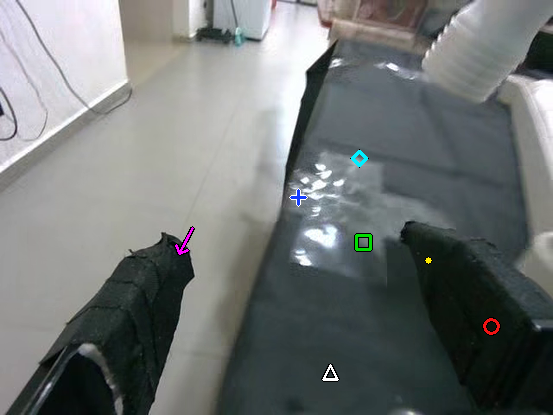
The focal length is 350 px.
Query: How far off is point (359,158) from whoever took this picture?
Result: ~37.5cm
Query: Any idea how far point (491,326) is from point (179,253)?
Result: ~7.3cm
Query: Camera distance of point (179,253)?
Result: ~9.3cm
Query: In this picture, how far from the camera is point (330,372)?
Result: ~18.2cm
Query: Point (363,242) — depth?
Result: ~26.9cm
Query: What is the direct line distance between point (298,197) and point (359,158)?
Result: ~10.9cm
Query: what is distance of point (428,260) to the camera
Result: ~9.1cm
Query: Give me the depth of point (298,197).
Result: ~30.2cm
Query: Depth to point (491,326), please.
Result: ~6.7cm
